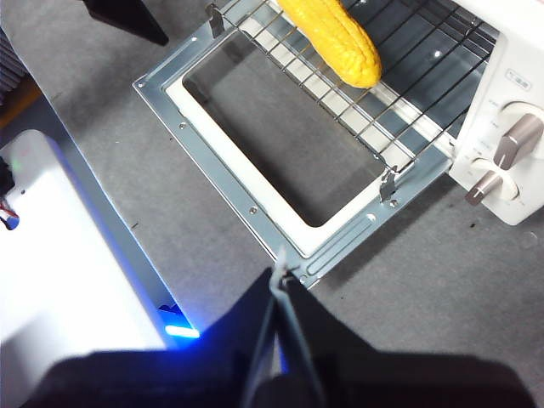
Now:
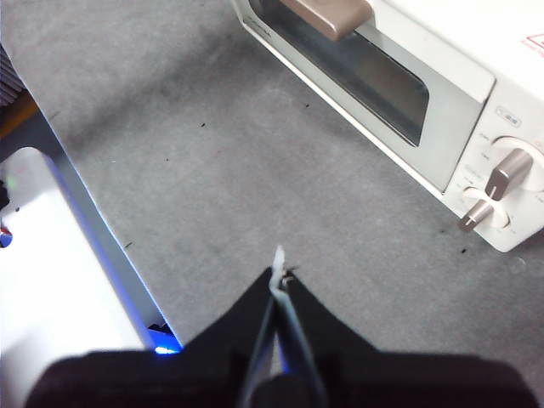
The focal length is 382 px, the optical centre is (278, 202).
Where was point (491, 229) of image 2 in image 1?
[500, 202]
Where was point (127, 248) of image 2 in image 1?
[133, 228]
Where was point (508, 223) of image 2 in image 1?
[517, 195]
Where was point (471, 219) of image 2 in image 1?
[479, 191]
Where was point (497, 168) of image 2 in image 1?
[506, 135]
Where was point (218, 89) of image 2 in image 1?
[220, 65]
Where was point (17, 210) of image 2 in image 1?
[23, 193]
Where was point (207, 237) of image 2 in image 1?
[213, 216]
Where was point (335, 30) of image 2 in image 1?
out of view
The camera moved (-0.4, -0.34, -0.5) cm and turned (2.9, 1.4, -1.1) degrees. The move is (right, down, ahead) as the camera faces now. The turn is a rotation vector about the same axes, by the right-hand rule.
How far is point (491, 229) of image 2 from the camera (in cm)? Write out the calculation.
Same point in image 1: (500, 202)
Lens distortion: small
With the camera's turn undone = (500, 202) rotated by (-2.9, -1.4, 1.1) degrees = (488, 225)
Parallax in y = 225 − 229 = -4 px, too small to triangulate
Depth ≈ 28.9 cm
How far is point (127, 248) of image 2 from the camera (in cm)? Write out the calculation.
Same point in image 1: (133, 228)
Lens distortion: small
With the camera's turn undone = (133, 228) rotated by (-2.9, -1.4, 1.1) degrees = (121, 245)
Parallax in x = 121 − 127 = -6 px, too small to triangulate
Depth ≈ 41.6 cm
